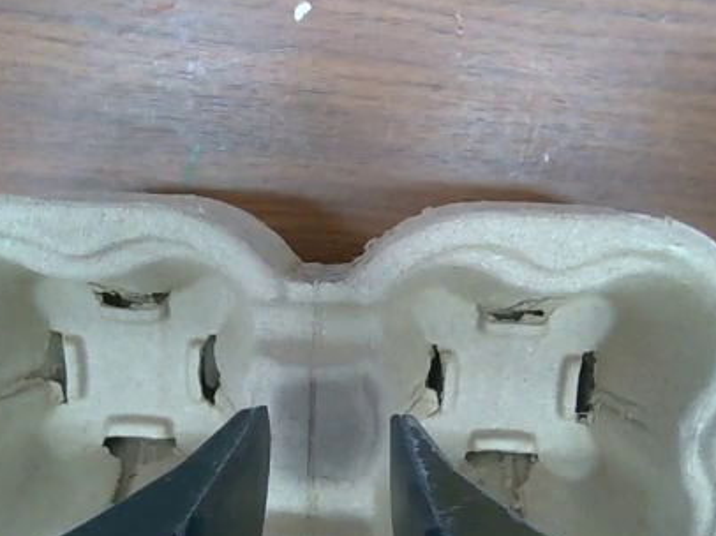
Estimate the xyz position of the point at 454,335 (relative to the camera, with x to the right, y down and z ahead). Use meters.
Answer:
(0.028, 0.020, 0.203)

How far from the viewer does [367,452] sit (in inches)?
6.49

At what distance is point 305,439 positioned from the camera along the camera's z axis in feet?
0.54

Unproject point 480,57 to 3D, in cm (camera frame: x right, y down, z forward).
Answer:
(3.8, -6.4, 21.4)

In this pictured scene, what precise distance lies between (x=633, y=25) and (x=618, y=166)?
1.65 inches

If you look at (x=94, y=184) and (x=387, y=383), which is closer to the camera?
(x=387, y=383)

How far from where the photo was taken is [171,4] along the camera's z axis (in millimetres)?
215

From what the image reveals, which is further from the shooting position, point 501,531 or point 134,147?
point 134,147

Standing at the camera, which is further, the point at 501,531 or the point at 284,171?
the point at 284,171

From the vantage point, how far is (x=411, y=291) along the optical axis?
163mm

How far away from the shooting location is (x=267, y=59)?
0.712 feet

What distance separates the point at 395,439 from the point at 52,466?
0.12 meters

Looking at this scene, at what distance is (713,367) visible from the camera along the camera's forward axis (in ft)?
0.52

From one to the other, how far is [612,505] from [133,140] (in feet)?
0.60

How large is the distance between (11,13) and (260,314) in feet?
0.45

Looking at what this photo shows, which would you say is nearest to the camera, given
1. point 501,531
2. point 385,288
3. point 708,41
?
point 501,531

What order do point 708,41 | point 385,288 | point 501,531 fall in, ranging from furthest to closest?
1. point 708,41
2. point 385,288
3. point 501,531

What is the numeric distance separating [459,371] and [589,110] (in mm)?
91

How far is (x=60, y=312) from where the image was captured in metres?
0.20

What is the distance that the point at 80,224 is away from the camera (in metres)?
0.16

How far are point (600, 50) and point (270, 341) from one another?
0.450ft

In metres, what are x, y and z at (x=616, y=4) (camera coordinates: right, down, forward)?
(0.078, -0.079, 0.210)

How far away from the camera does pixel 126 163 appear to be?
0.738ft
